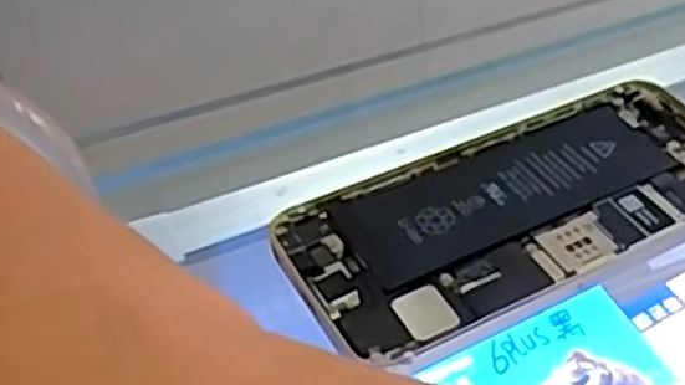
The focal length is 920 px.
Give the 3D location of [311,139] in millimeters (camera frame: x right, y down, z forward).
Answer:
(-8, -15, 274)

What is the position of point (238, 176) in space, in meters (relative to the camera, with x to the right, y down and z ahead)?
(-0.028, -0.004, 0.267)

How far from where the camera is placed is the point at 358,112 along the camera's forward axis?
0.919 feet

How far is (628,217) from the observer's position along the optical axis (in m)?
0.227

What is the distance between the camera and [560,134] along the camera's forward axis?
0.254 m

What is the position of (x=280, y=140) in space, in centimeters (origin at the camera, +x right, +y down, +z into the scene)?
(-1.7, -1.5, 27.5)

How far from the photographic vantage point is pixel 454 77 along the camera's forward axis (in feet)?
0.954

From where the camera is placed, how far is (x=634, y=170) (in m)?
0.241

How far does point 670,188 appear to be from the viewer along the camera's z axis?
0.235 m

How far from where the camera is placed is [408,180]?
24.9 cm

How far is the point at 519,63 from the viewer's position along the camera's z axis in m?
0.296

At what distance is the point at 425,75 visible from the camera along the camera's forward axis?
0.960 ft
